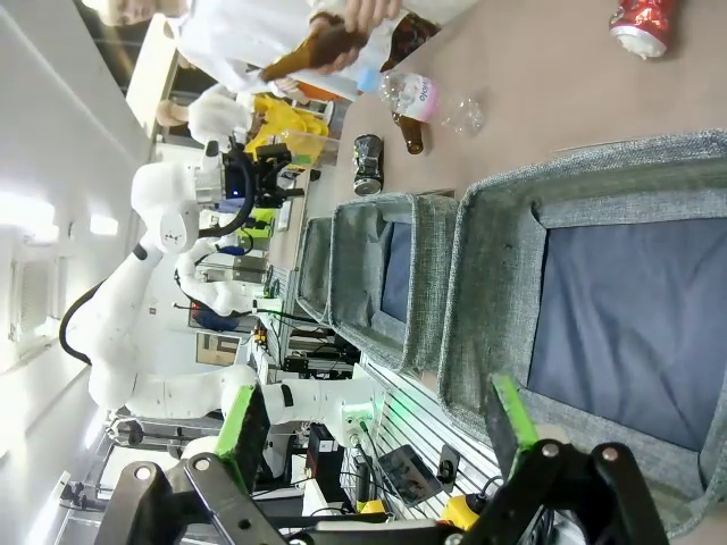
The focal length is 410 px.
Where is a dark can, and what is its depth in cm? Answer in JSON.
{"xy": [367, 147], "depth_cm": 82.7}
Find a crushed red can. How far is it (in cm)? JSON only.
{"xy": [640, 22], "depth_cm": 22.6}
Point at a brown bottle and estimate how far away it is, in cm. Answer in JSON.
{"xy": [412, 130], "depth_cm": 64.5}
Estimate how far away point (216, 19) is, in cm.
98.7
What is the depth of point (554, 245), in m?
0.37
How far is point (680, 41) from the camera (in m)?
0.23
